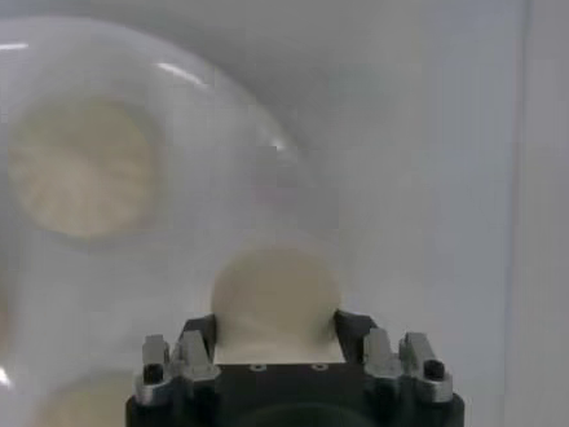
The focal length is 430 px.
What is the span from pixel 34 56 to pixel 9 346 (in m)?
0.163

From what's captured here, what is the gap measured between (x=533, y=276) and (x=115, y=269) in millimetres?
364

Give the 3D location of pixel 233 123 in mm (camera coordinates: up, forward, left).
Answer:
(56, 268, 32)

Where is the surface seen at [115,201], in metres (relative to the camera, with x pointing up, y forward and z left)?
(0.007, 0.255, 0.103)

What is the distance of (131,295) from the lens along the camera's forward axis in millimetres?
259

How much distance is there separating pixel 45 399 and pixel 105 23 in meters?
0.219

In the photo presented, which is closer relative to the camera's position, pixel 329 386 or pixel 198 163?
pixel 329 386

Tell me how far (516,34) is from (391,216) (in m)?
0.209

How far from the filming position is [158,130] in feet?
0.855

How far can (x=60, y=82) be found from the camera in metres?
0.233

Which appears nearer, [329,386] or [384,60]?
[329,386]

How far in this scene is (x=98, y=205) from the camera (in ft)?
0.823

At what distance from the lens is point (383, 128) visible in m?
0.336

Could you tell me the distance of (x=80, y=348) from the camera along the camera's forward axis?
24.7 cm

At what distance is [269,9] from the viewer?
0.300m

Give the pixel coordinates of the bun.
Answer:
[274, 295]

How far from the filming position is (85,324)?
0.249 m

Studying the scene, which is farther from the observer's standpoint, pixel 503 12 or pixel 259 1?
pixel 503 12
